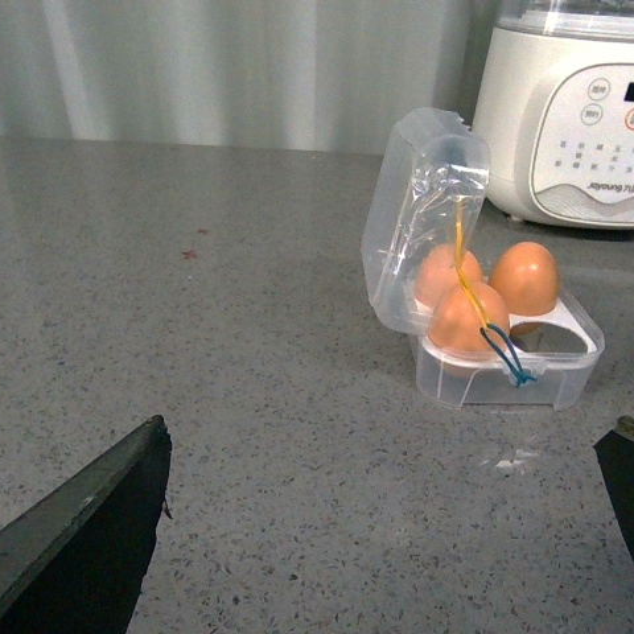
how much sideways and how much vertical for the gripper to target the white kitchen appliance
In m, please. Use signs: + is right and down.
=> +0.192, -0.029
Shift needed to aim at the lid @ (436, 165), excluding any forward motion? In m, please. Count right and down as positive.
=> +0.032, -0.018
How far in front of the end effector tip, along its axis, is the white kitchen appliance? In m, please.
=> 0.378
